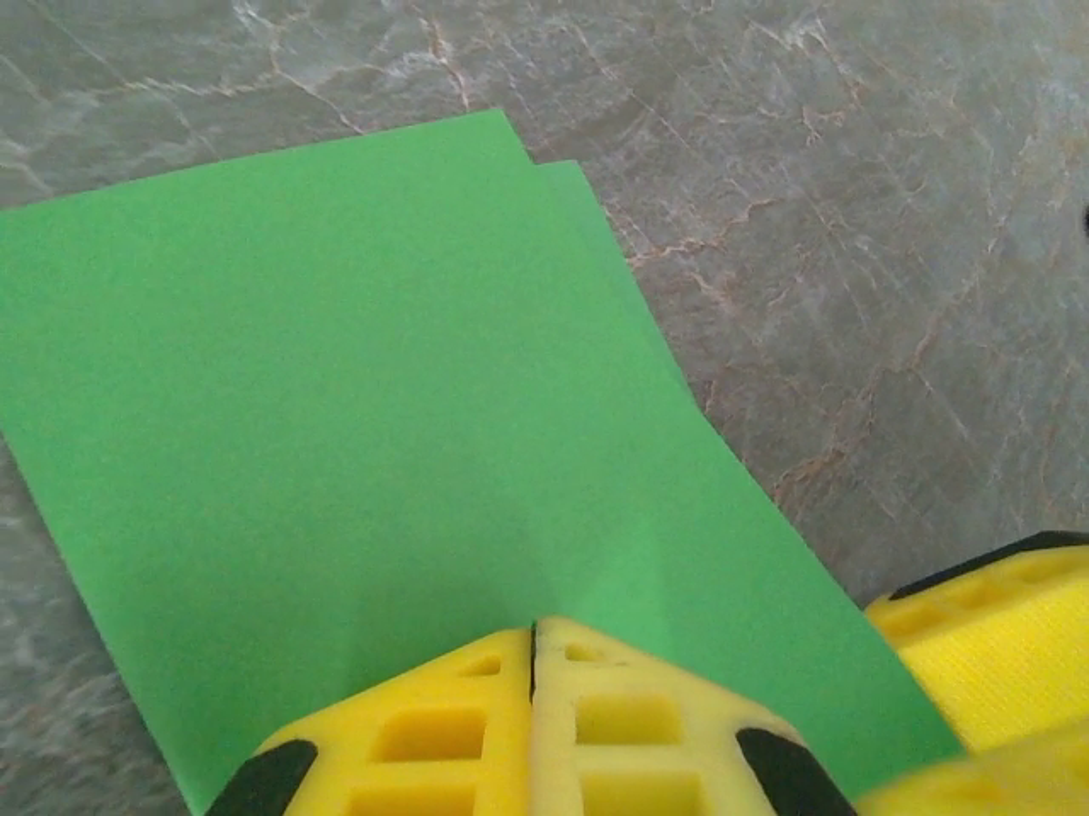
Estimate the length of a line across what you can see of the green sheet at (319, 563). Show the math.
Real span ≈ 9.8 cm
Edge pixels: (118, 664), (678, 384)
Span in the image = √((678 - 118)² + (664 - 384)²) = 626 px
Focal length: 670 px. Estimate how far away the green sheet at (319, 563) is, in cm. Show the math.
Distance = focal length × real span / span in the image = 670 × 9.8 / 626 = 10.5 cm
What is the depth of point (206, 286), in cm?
9.2
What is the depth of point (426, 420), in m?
0.102
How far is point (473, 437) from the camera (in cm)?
10.5
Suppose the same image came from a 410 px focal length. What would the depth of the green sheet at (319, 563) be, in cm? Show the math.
Distance = focal length × real span / span in the image = 410 × 9.8 / 626 = 6.4 cm
